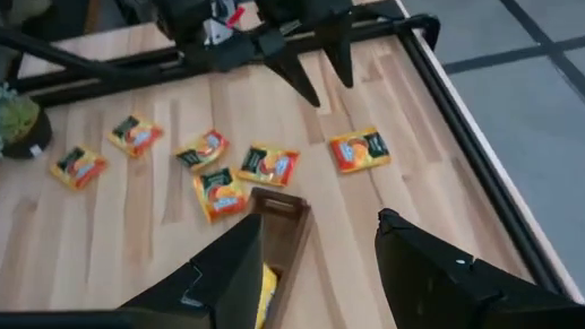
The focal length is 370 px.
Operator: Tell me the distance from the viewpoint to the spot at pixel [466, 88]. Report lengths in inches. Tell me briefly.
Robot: Relative to the camera, the spot at pixel [466, 88] sits at a depth of 68.2 inches.
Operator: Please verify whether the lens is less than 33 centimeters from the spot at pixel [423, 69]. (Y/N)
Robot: N
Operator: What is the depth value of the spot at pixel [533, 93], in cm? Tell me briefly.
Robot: From where the picture was taken, the spot at pixel [533, 93] is about 168.2 centimeters away.
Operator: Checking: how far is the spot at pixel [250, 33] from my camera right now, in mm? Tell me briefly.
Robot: Along the camera's viewing axis, the spot at pixel [250, 33] is 321 millimeters out.
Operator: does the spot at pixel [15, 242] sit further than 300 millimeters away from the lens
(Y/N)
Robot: Y
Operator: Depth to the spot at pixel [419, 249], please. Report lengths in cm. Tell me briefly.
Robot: The distance between the lens and the spot at pixel [419, 249] is 8.1 centimeters.
